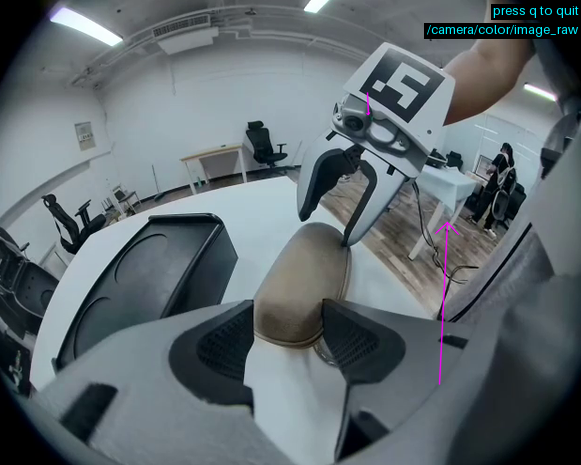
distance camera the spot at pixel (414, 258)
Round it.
I'd estimate 1.1 metres.
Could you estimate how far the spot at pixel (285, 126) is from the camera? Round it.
The depth is 2.7 metres.
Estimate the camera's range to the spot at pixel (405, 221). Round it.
I'd estimate 1.6 metres.
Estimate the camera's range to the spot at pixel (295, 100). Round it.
About 2.4 metres from the camera.
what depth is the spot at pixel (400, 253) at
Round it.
About 1.2 metres.
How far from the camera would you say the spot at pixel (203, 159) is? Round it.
2.5 metres.
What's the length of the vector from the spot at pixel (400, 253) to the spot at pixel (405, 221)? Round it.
About 0.7 metres.
